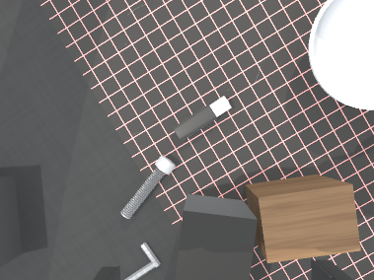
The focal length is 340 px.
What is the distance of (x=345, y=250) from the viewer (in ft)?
0.719

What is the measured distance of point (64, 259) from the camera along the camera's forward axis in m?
0.298

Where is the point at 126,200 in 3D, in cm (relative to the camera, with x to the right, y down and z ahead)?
(-5.4, 5.5, 29.6)

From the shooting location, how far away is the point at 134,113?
0.296m

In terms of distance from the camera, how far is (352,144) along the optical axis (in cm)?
28.8

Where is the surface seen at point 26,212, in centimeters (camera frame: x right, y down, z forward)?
(-14.5, 6.6, 30.0)

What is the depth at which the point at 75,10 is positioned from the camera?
299mm

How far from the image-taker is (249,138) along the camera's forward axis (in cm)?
29.2

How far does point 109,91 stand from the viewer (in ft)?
0.974

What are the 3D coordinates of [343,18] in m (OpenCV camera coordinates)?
(0.127, -0.098, 0.280)

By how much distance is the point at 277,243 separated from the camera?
0.725 ft

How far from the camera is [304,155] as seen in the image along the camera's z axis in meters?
0.289
